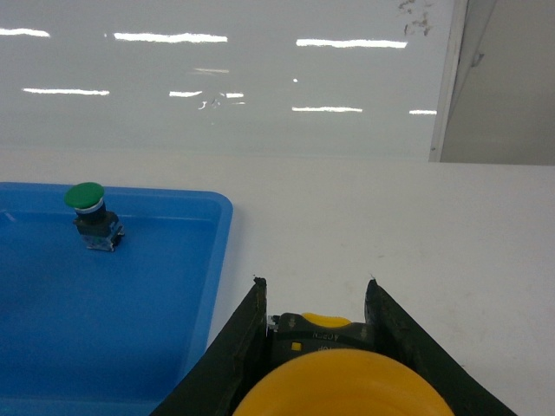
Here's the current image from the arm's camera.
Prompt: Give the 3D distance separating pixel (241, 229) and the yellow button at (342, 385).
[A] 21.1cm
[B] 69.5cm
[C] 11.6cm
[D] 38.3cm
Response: D

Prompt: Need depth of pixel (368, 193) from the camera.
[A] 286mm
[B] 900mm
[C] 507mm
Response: C

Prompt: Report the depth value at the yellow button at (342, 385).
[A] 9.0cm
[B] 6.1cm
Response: B

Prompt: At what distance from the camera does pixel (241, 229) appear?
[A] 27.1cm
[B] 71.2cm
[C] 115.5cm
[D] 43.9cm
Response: D

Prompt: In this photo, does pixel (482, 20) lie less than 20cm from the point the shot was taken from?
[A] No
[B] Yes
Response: A

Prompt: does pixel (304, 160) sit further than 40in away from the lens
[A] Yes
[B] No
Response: B

